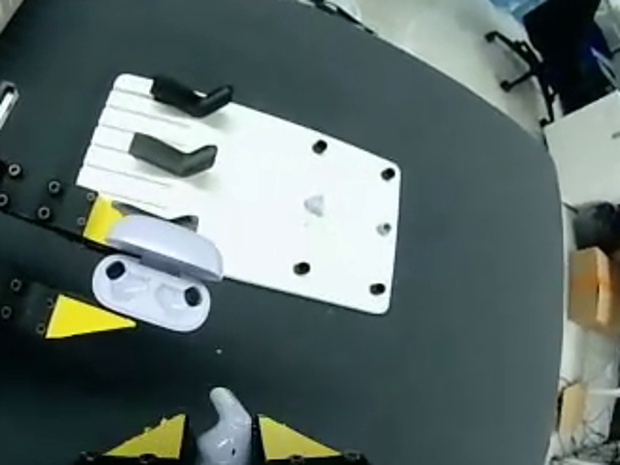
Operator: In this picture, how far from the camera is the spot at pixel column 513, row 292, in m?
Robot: 0.485 m
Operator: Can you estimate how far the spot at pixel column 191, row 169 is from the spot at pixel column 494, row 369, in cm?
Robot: 41.8 cm
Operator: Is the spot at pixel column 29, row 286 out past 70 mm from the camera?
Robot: Yes
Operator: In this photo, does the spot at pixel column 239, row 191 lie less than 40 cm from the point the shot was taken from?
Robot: Yes
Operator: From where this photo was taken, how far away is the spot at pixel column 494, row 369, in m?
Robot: 0.444 m
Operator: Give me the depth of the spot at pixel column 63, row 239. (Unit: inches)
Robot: 10.7 in
